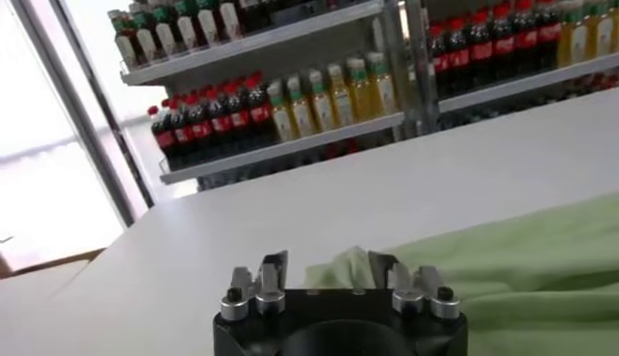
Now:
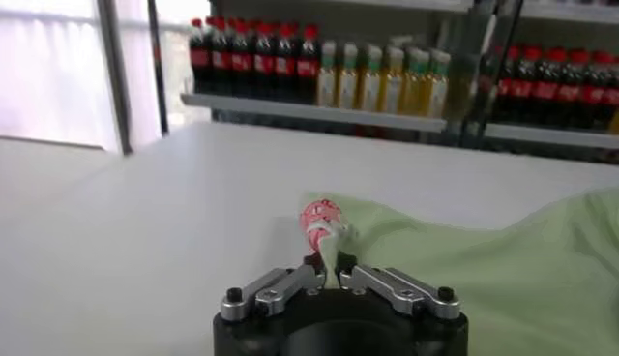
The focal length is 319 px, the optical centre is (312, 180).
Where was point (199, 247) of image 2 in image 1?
[146, 321]
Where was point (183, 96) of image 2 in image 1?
[162, 177]
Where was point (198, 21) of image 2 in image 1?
[154, 108]
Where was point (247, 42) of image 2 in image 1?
[200, 110]
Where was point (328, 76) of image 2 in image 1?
[281, 113]
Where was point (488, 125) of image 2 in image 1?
[441, 102]
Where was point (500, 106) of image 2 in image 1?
[446, 80]
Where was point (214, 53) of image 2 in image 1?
[176, 131]
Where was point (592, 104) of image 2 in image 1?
[531, 47]
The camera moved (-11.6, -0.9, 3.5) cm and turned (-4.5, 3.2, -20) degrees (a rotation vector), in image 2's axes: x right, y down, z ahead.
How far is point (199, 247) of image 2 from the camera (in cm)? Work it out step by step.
Same point in image 1: (146, 321)
Lens distortion: small
Without the rotation = (146, 321) rotated by (4.5, -3.2, 20) degrees = (92, 229)
Parallax in x = 92 − 199 = -107 px
Pixels from centre = 92 − 312 = -220 px
Depth = (focal length × move right − pixels from centre × move ahead) / parallax = (319 × (-11.6) − (-220) × 3.5) / (-107) = (-3700.4 − (-770)) / (-107) = -2930.4 / (-107) = 27.4 cm
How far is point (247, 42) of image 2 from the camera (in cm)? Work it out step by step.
Same point in image 1: (200, 110)
Lens distortion: small
Without the rotation = (200, 110) rotated by (4.5, -3.2, 20) degrees = (214, 43)
Parallax in x = 214 − 247 = -33 px
Pixels from centre = 214 − 312 = -98 px
Depth = (focal length × move right − pixels from centre × move ahead) / parallax = (319 × (-11.6) − (-98) × 3.5) / (-33) = (-3700.4 − (-343)) / (-33) = -3357.4 / (-33) = 101.7 cm
